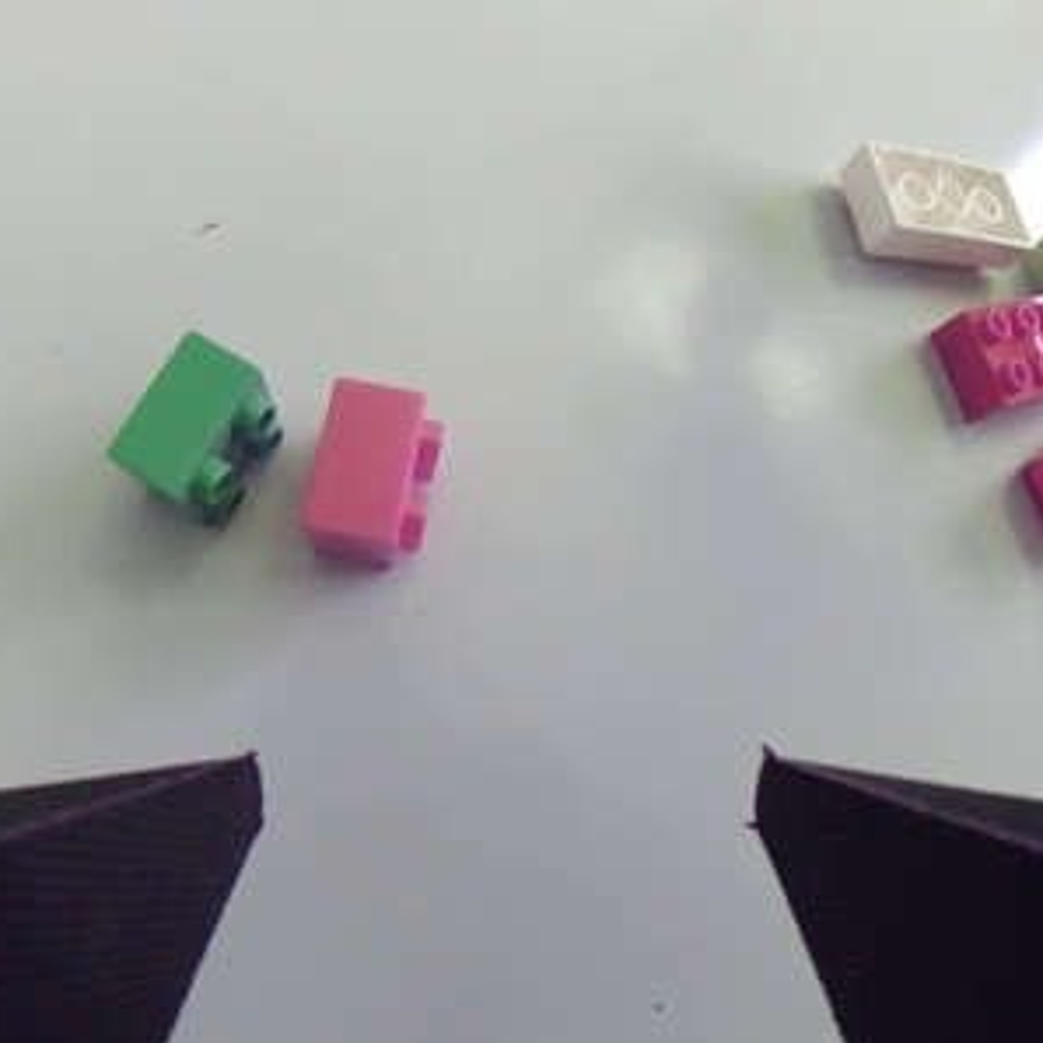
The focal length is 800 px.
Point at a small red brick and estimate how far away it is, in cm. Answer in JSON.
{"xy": [369, 470], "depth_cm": 15.1}
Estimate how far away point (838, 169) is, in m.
0.219
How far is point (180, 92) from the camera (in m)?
0.189
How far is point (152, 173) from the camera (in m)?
0.185
